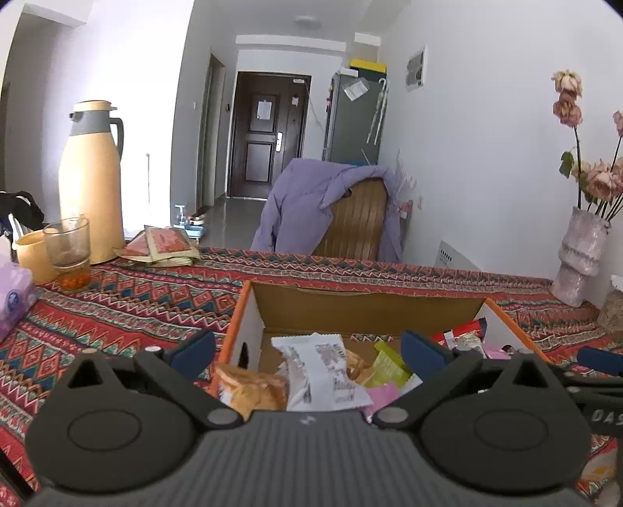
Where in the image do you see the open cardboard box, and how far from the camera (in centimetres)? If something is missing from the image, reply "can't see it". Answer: (370, 308), 35.4 cm
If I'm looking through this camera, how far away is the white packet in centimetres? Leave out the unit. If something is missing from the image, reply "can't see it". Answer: 20.5
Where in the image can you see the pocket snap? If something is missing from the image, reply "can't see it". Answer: can't see it
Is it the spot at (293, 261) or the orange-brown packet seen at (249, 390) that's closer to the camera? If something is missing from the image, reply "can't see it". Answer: orange-brown packet seen at (249, 390)
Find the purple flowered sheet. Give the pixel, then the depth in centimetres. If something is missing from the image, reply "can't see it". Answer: can't see it
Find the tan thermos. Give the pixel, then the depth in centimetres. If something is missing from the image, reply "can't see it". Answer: (92, 183), 40.6 cm
